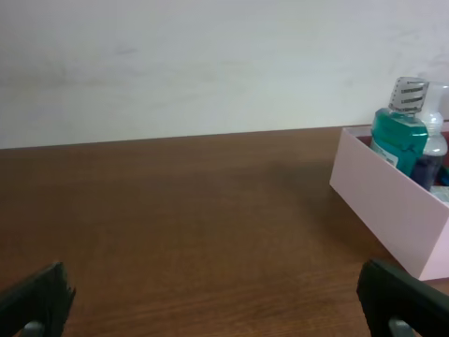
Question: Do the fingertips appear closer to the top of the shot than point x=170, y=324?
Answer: Yes.

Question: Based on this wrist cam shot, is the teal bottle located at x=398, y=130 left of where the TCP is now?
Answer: No.

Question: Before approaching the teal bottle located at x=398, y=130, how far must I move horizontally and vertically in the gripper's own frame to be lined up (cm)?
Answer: Right: 19.8 centimetres / down: 3.5 centimetres.

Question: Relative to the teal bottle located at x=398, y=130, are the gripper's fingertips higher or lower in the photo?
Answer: Lower.

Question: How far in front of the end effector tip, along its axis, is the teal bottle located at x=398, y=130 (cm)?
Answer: 24.6 centimetres.

